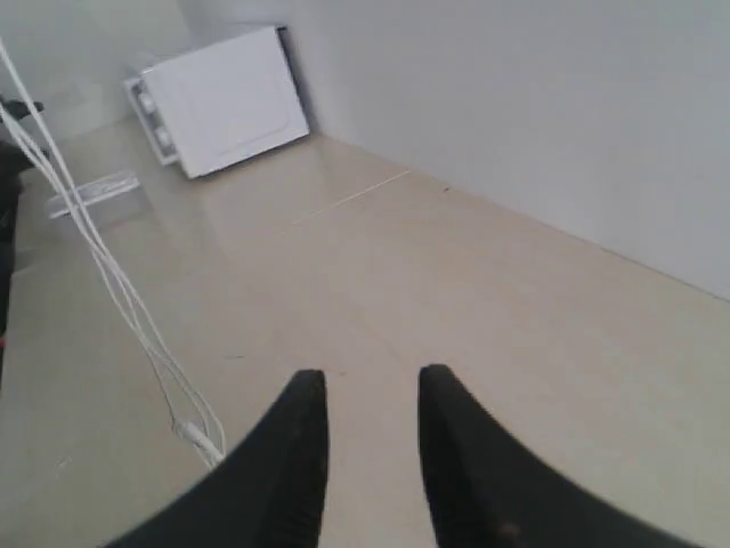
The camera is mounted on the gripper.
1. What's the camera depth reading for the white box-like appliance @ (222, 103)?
roughly 1228 mm
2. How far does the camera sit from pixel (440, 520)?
roughly 100 mm
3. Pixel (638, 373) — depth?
roughly 514 mm
